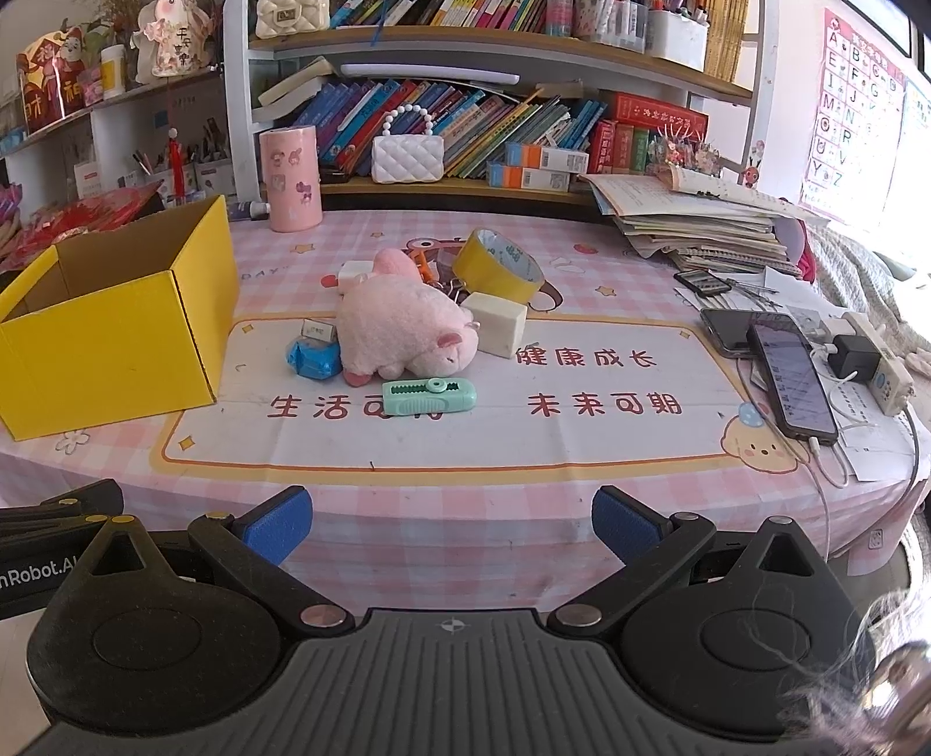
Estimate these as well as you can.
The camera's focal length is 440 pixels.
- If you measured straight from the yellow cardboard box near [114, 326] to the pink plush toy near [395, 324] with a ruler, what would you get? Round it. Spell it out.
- Twenty-one centimetres
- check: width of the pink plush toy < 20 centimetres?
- Yes
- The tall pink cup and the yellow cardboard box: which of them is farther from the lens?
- The tall pink cup
